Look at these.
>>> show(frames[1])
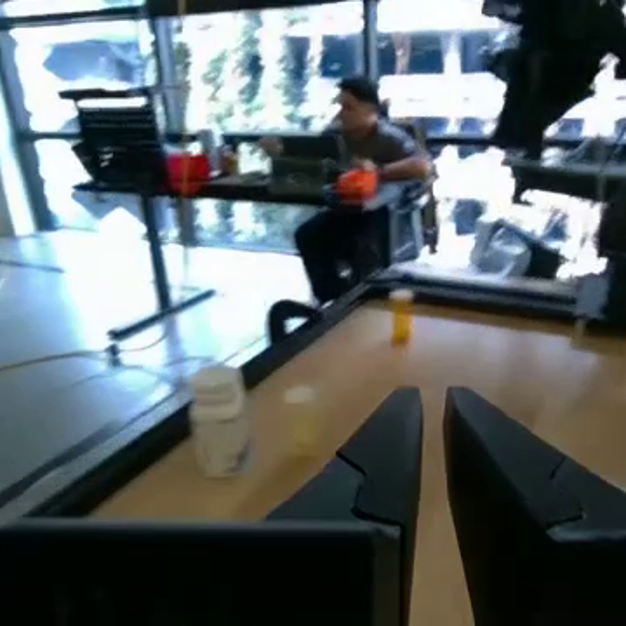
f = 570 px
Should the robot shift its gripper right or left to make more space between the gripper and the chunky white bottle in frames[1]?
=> Right.
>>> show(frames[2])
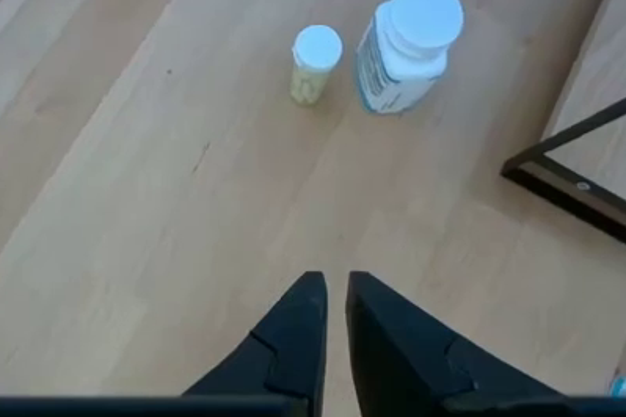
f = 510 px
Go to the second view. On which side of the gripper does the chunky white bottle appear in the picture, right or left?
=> Right.
